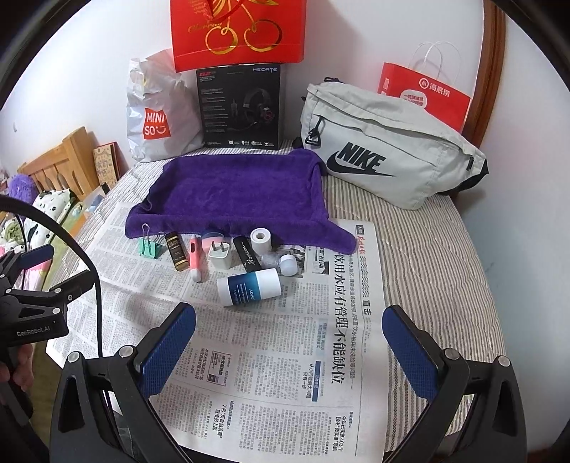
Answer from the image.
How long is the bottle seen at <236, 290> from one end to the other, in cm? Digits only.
7.4
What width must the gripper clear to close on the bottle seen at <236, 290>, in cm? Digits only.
3.4
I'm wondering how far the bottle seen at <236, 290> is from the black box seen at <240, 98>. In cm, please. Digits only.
44.5
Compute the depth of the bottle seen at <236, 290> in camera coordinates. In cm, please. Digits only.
24.7
